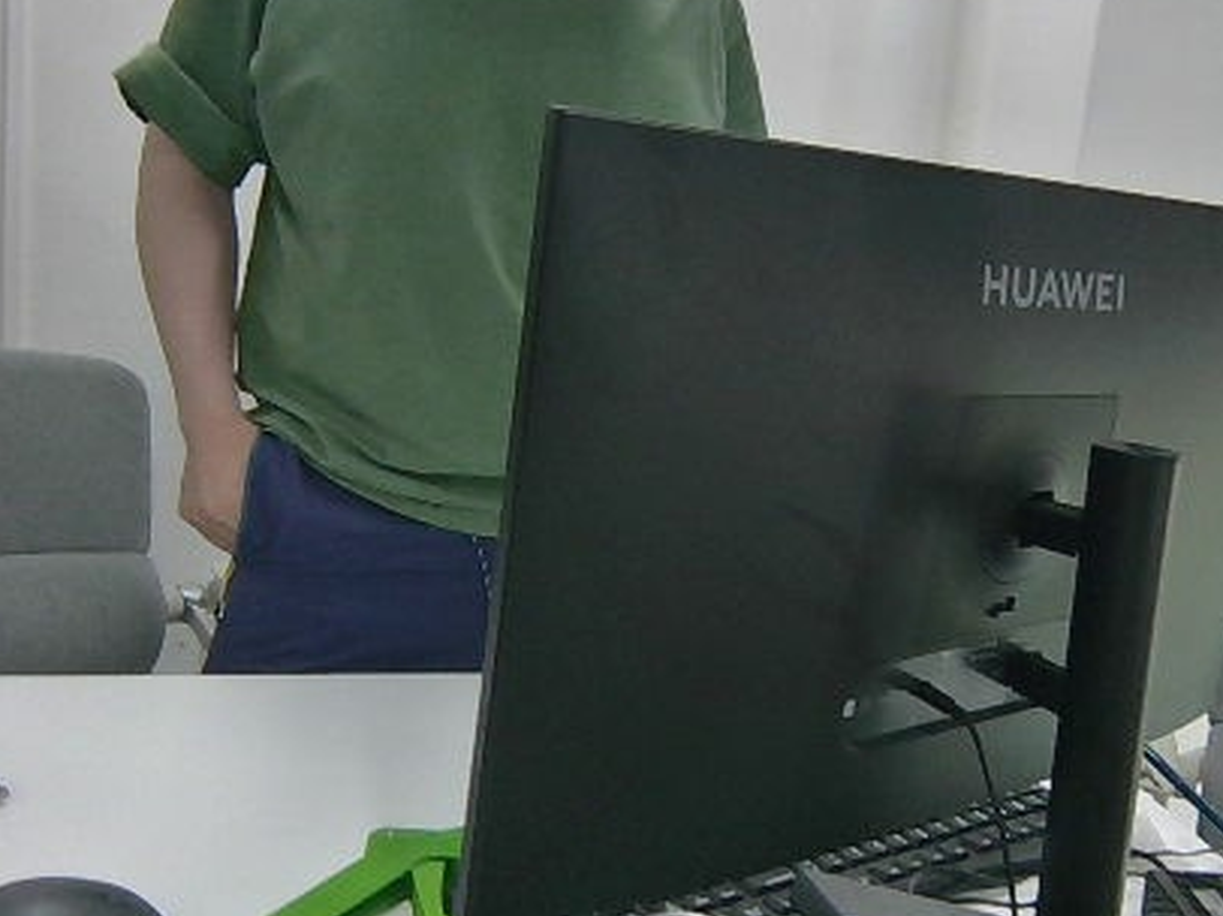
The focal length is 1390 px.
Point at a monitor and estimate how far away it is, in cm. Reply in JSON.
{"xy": [805, 372], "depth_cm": 55.9}
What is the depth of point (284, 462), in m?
1.17
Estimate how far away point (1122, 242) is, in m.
0.68
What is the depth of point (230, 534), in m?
1.18
